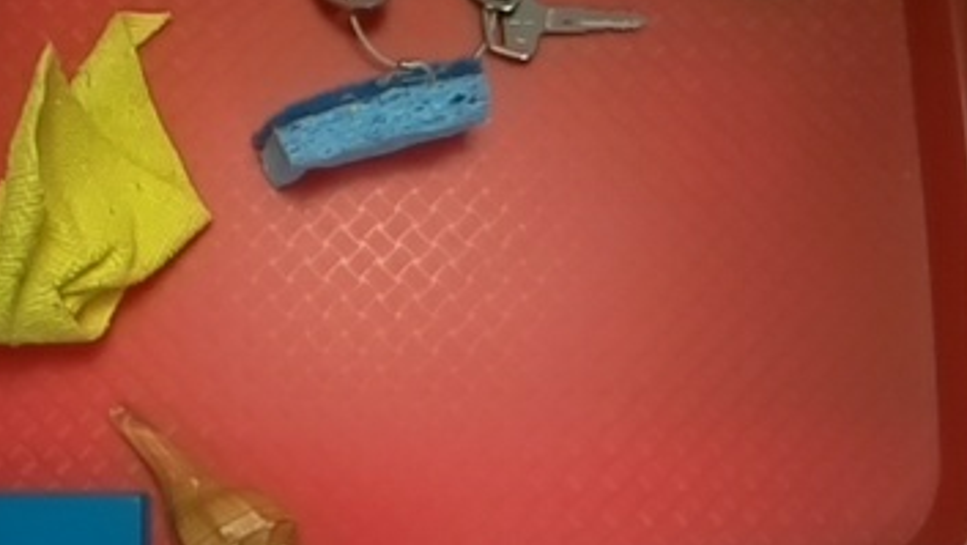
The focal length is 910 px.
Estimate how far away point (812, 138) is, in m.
0.300
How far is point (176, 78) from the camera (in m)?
0.298
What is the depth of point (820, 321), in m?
0.295
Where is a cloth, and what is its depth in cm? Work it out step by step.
Position in the image: (94, 206)
Endpoints: (9, 149), (191, 237)
Span in the image = √((191 − 9)² + (237 − 149)²) = 202 px
True span ≈ 6.0 cm
Distance = focal length × true span / span in the image = 910 × 6.0 / 202 = 27.0 cm
